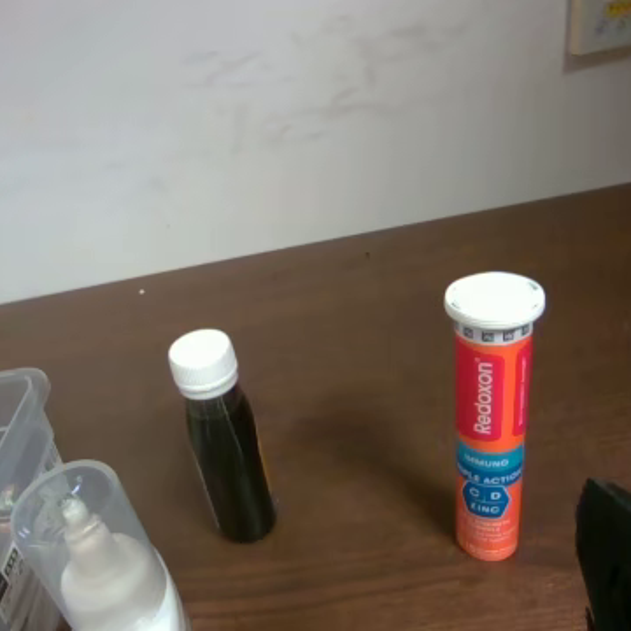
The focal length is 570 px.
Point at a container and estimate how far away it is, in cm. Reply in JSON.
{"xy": [495, 300], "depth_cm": 20.3}
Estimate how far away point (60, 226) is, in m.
0.644
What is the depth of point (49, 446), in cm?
28.4
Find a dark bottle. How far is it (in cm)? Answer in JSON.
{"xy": [202, 356], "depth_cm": 25.5}
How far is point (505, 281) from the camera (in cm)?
21.2
